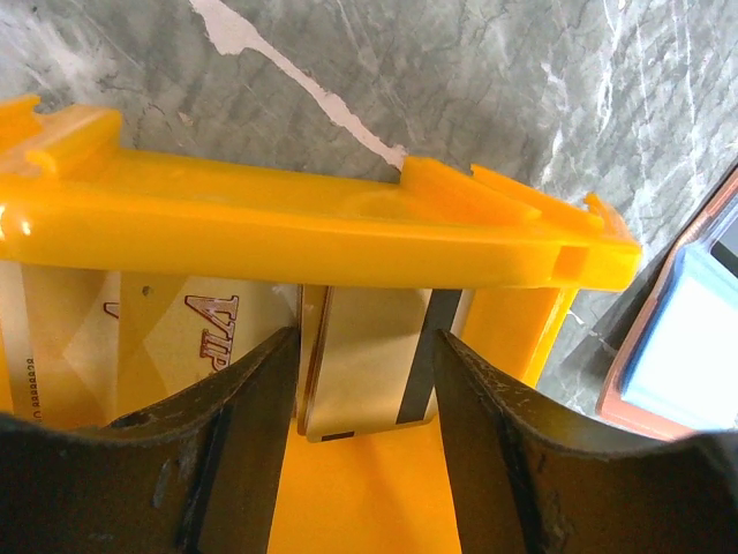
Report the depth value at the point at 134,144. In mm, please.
It's roughly 121 millimetres from the lens.
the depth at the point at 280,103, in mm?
About 128 millimetres from the camera.
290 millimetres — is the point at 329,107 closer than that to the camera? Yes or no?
yes
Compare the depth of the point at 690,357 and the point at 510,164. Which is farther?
The point at 690,357 is the more distant one.
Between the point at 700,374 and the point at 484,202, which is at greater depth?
The point at 700,374 is more distant.
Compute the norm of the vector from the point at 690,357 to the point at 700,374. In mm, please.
Approximately 18 millimetres.
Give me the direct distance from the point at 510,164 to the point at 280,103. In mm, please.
Straight line: 81 millimetres.
